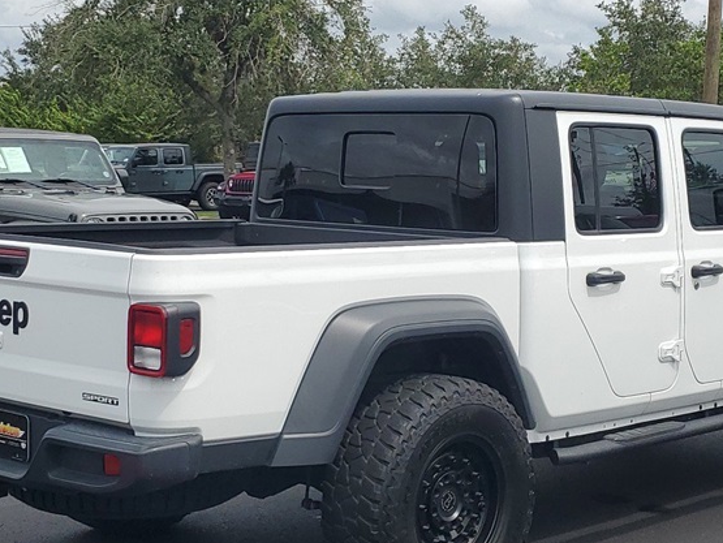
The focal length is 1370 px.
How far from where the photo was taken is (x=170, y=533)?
20.6ft

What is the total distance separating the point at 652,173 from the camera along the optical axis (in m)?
6.05

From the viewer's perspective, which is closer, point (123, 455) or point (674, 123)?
point (123, 455)

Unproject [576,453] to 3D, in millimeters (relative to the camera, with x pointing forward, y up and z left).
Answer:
(5583, -744, -877)

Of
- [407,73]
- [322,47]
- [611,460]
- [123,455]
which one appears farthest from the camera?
[407,73]

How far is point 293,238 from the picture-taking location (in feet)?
20.9

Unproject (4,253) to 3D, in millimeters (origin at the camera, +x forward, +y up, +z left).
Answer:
(4984, 66, 1286)

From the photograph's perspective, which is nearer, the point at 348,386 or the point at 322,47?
the point at 348,386

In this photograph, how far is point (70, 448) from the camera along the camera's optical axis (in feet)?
14.8

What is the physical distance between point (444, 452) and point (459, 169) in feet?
4.24

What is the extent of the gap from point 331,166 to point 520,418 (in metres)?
1.62

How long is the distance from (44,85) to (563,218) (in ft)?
89.9

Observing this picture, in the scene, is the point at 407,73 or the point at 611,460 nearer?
the point at 611,460

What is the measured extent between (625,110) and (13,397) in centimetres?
284

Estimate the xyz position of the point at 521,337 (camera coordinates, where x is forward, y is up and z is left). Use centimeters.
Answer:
(538, -26, -63)

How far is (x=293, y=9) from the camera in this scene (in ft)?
94.9

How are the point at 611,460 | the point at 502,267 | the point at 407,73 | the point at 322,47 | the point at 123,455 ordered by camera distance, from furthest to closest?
the point at 407,73, the point at 322,47, the point at 611,460, the point at 502,267, the point at 123,455

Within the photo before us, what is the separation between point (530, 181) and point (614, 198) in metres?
0.53

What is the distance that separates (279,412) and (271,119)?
2.38 metres

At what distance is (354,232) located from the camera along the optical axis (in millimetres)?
6073

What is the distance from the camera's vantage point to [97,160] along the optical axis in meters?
13.9

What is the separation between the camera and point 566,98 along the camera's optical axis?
18.8 ft

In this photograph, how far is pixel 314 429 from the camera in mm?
4693
